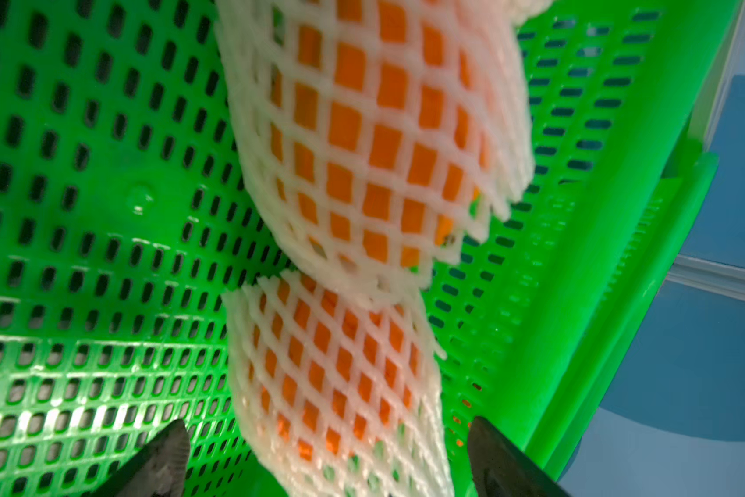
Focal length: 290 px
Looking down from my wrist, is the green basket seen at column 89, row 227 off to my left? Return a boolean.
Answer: true
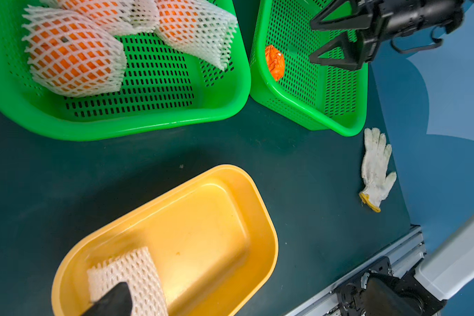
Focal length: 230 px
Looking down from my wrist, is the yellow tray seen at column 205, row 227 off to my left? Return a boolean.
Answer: true
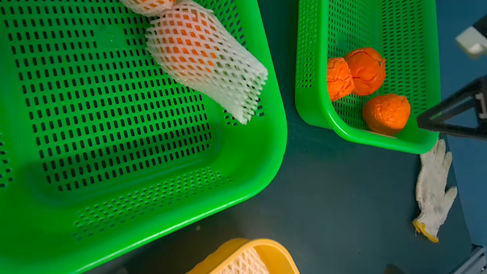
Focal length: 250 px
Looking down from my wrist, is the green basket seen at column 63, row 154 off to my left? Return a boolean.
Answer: true
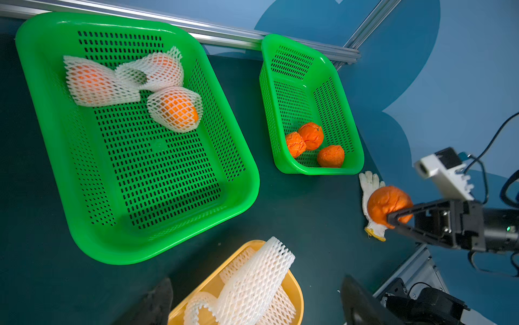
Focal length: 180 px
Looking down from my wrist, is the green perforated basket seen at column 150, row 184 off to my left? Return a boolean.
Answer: true
